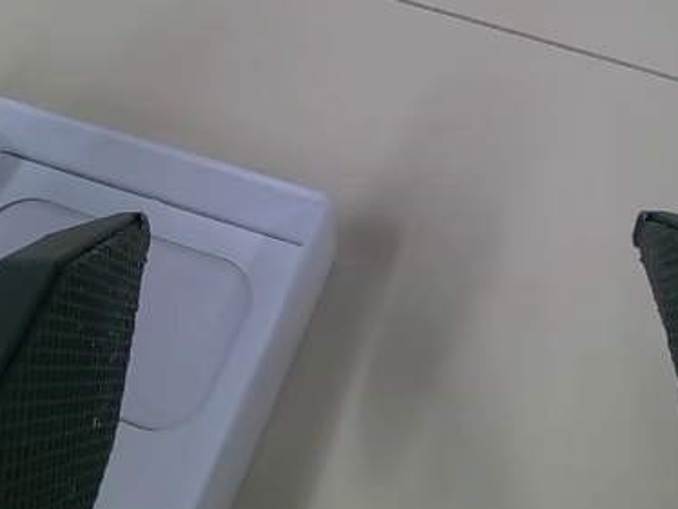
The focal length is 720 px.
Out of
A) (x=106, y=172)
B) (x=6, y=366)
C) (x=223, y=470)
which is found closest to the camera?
(x=6, y=366)

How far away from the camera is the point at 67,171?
0.201m

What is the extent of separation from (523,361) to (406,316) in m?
0.028

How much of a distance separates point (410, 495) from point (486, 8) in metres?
0.154

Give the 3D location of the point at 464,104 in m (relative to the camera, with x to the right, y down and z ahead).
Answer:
(0.037, -0.044, 0.207)

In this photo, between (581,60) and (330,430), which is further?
(581,60)

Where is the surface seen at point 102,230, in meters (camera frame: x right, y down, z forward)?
(-0.029, -0.003, 0.089)

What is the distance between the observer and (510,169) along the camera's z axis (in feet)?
0.638

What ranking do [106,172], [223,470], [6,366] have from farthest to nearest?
[106,172] > [223,470] > [6,366]

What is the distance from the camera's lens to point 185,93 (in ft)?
0.702

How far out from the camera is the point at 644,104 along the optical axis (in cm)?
20.5

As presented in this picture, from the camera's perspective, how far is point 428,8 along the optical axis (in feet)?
0.755

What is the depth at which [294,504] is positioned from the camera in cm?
15.3

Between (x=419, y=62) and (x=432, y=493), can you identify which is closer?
(x=432, y=493)

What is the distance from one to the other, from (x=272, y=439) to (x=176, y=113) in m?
0.102

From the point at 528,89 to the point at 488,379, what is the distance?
9.2cm

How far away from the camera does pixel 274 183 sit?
0.555 ft

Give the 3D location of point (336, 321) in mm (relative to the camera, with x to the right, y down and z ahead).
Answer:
(-1, 16, 174)

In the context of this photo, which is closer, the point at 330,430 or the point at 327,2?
the point at 330,430

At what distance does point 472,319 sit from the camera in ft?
0.567

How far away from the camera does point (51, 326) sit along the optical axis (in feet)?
0.233

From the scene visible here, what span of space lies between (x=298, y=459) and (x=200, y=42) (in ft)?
0.444
